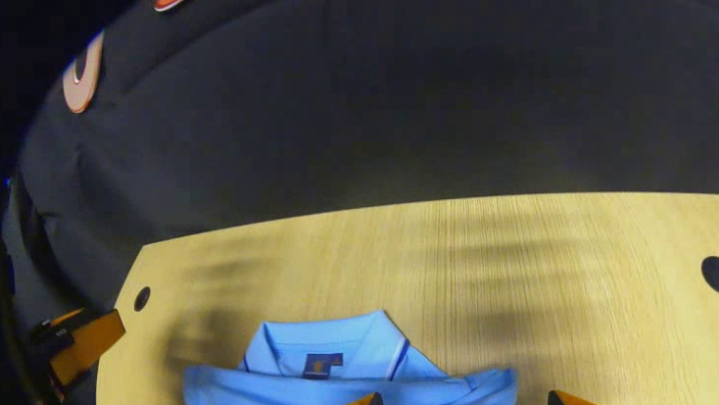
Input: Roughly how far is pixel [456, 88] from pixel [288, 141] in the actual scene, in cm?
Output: 18 cm
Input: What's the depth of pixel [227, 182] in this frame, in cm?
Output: 40 cm
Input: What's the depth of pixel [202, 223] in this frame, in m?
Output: 0.49 m
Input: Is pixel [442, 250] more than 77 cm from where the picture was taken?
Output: no
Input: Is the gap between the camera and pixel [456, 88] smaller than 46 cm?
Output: yes
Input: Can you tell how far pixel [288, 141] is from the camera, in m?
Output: 0.33 m
